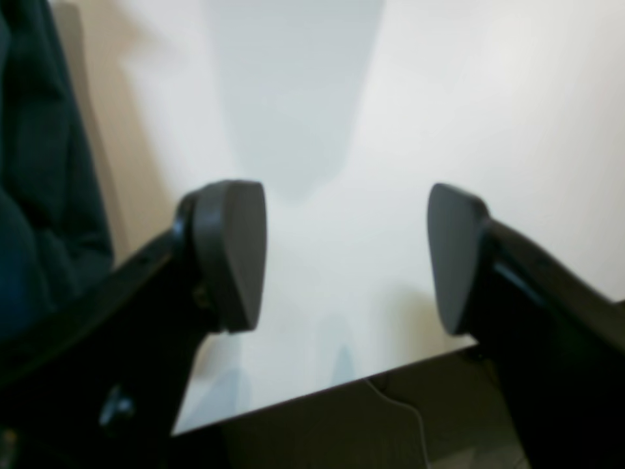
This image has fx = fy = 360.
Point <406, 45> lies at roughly 21.7 cm from the camera.
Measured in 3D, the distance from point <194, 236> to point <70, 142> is 13.8 cm.
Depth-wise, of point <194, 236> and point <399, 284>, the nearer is point <194, 236>.
